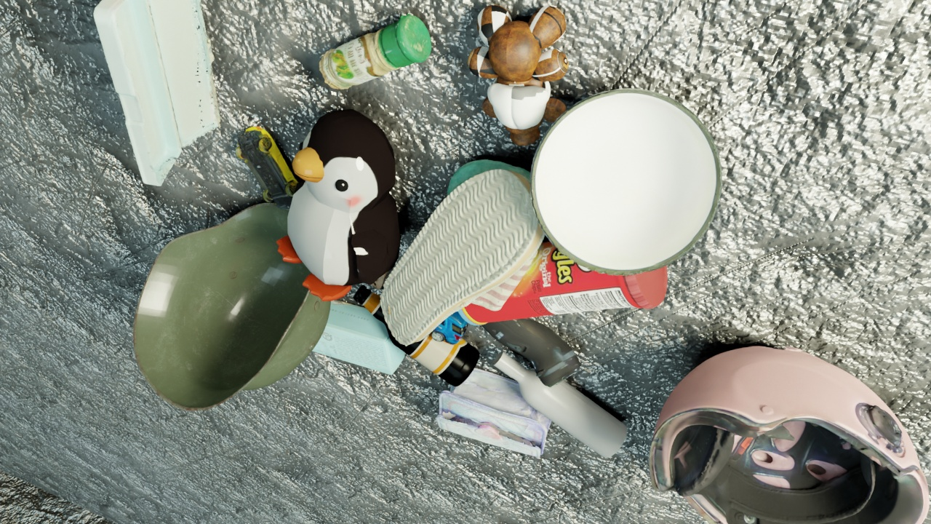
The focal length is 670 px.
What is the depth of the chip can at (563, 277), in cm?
70.0
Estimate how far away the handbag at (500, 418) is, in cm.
95.1
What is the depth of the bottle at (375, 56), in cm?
62.1
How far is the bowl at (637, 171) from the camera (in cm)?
57.6
